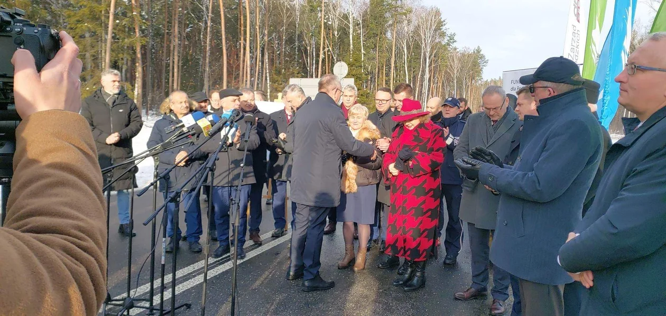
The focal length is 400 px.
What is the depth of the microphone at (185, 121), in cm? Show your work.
Edges: (167, 127), (208, 127)
Real size across the view ≈ 31.2 cm
Size in pixels = 208 - 167 = 41 px
Distance = focal length · real size / size in pixels = 400 · 31.2 / 41 = 304.4 cm
